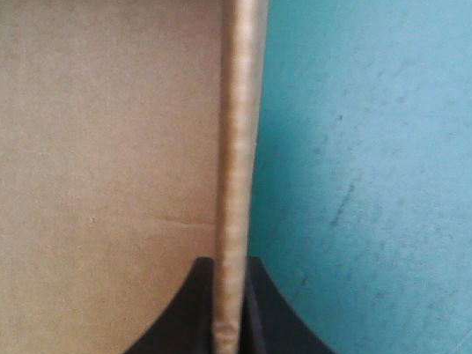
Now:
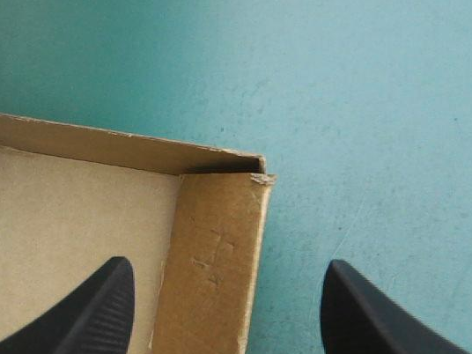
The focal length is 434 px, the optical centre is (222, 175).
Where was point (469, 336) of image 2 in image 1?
out of view
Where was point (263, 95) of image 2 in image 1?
[414, 80]
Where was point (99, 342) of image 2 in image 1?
on the gripper
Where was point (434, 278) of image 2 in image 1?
out of view
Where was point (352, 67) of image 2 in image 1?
out of view
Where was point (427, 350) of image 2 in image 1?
on the gripper
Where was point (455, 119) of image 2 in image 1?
out of view
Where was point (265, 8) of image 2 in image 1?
out of view
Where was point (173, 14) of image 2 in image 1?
out of view
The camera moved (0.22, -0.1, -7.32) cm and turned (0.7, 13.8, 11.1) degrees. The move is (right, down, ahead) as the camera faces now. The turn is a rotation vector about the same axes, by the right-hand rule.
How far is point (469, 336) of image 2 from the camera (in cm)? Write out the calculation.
Match in image 1: out of view, so can't triangulate
Depth by eye ≈ 29.4 cm
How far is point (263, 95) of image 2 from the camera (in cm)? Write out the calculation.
Match in image 1: (414, 80)
Lens distortion: small
Corrected for the turn = (414, 80) rotated by (-0.7, -13.8, -11.1) degrees = (280, 69)
Parallax in y = 69 − 95 = -26 px
Pixels from centre = 69 − 175 = -106 px
Depth = (focal length × move down − pixels from centre × move ahead) ÷ parallax = (434 × (-0.1) − (-106) × (-7.32)) ÷ (-26) = (-43.4 − 775.92) ÷ (-26) = -819.32 ÷ (-26) = 31.5 cm
